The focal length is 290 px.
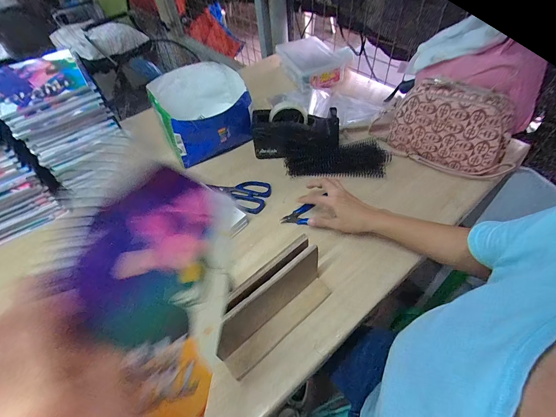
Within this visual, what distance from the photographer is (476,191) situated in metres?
0.613

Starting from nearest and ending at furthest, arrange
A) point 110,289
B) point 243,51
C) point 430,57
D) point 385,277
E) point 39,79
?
1. point 110,289
2. point 385,277
3. point 39,79
4. point 430,57
5. point 243,51

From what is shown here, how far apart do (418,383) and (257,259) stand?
1.119 feet

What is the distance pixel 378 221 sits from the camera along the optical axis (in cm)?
50.1

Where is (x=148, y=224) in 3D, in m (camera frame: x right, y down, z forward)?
(-0.096, 0.012, 0.211)

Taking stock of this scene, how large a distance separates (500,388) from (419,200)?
472 mm

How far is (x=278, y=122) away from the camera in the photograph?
67.1 centimetres

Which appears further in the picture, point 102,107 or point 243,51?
point 243,51

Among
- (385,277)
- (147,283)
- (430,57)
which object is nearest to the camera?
(147,283)

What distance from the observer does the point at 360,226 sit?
51.1 centimetres

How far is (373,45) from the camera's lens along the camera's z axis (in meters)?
1.039

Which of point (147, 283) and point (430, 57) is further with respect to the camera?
point (430, 57)

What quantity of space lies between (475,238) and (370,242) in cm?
21.7

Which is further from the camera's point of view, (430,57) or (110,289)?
(430,57)

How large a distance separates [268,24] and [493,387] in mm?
1187

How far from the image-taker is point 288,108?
0.658 m

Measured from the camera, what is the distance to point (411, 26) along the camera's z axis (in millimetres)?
901

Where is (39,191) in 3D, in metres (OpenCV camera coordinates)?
(-0.489, -0.034, 0.586)

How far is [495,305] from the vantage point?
9.30 inches

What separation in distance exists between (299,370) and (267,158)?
473mm

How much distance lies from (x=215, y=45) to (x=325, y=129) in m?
1.309

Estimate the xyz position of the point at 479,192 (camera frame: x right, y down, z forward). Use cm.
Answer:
(43.2, -3.3, 61.2)

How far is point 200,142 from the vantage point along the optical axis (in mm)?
664
